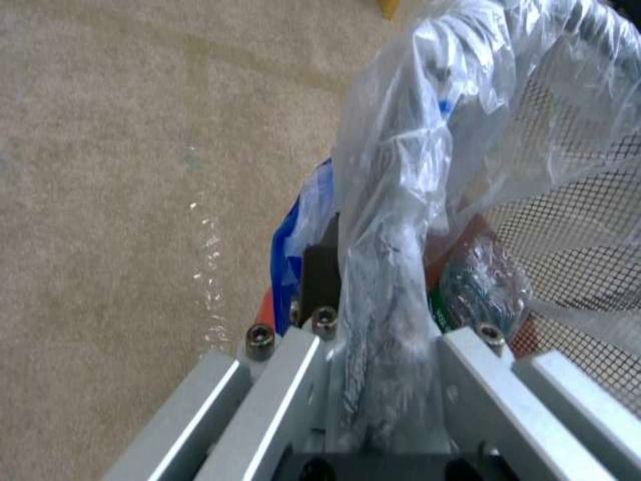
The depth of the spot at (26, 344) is 14.2 in.
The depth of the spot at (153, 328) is 16.4 in.
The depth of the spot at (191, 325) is 17.1 in.
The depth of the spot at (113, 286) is 16.4 in.
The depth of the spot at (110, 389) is 14.8 in.
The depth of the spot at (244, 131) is 23.6 in.
